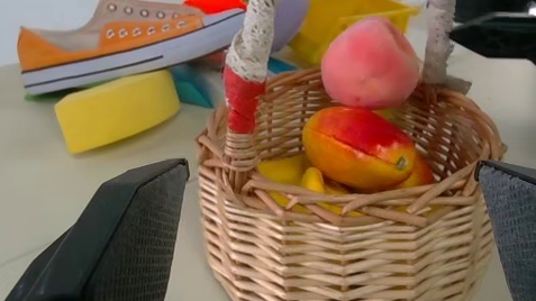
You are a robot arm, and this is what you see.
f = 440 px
(1) Starting from the middle of the photo, should the arm slide left or right to avoid the mango?
Solution: left
(2) Of the left or right border of the picture, which does the mango sit nearer to?
Solution: right
(3) If I poke the peach on its left side, will it slide toward the centre of the photo?
Solution: no
